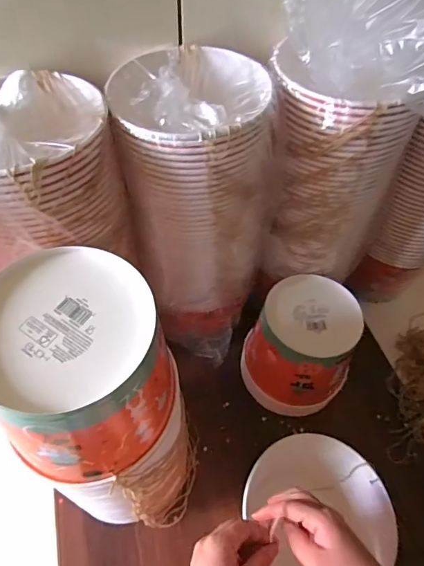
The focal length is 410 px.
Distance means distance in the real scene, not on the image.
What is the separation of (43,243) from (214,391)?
388 millimetres

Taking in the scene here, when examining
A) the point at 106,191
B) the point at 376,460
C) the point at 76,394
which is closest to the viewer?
the point at 76,394

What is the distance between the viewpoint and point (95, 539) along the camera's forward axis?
55.6 centimetres

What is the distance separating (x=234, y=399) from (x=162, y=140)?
44.5 cm

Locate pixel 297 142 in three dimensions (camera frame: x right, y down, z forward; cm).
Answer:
(9.3, -15.2, 44.4)

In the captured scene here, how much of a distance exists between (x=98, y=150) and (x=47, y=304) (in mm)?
152

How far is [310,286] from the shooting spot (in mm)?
593

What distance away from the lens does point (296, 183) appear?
1.597 feet

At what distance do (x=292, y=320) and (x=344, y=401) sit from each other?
8.17 inches

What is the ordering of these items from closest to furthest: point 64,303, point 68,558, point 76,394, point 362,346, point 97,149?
point 76,394 → point 64,303 → point 97,149 → point 68,558 → point 362,346

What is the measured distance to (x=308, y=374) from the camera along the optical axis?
0.562 meters

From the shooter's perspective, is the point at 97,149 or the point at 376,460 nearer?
the point at 97,149

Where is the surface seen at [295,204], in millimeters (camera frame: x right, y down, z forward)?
(103, -97, 511)

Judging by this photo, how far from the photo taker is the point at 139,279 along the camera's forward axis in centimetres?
30.6

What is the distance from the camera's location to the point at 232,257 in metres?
0.529

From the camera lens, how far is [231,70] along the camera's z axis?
0.440 metres

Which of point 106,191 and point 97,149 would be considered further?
point 106,191

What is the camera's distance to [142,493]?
42.3 centimetres

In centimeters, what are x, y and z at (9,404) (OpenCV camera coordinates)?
(-12.4, 7.4, 25.1)

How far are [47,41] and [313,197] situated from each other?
1.325ft

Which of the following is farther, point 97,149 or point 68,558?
point 68,558

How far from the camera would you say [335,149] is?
43.0 cm

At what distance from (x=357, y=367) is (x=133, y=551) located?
1.428ft
